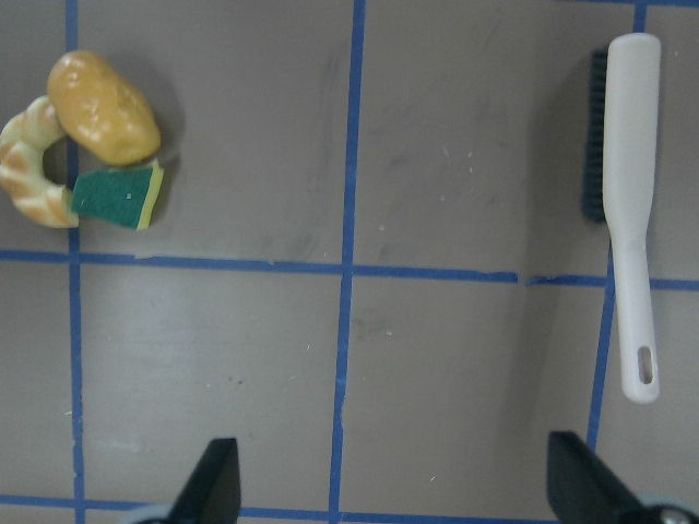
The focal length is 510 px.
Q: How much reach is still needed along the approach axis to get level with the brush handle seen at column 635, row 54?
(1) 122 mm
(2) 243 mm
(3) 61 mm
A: (2)
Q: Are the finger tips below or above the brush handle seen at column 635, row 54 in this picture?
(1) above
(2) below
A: (2)
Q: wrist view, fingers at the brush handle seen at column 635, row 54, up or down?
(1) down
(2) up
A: (2)
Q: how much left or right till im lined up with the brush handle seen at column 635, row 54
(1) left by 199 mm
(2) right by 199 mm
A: (2)
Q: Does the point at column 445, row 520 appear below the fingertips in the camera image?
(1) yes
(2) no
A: (1)
